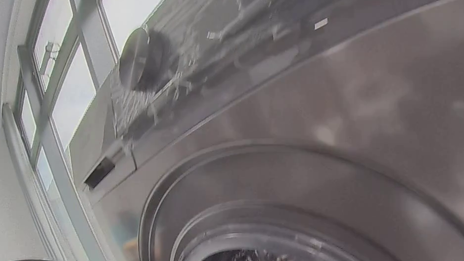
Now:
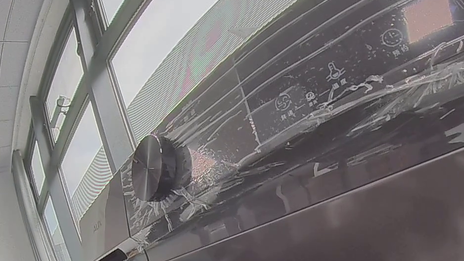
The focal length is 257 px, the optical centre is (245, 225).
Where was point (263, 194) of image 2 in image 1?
[246, 62]
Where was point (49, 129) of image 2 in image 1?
[39, 77]
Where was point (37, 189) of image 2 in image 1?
[29, 140]
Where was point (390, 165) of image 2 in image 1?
[368, 18]
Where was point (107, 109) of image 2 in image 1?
[98, 51]
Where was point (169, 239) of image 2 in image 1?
[155, 131]
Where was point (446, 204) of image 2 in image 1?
[428, 55]
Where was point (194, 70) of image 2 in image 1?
hidden
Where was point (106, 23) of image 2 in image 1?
out of view
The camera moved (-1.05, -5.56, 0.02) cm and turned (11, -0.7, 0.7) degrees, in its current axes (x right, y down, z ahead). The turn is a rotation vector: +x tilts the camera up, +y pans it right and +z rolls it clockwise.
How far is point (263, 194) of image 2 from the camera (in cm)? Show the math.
Same point in image 1: (246, 62)
Lens distortion: too large to triangulate
Depth by eye: about 16.7 cm
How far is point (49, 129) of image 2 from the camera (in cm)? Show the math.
Same point in image 1: (39, 77)
Lens distortion: too large to triangulate
Depth by eye: about 222.0 cm
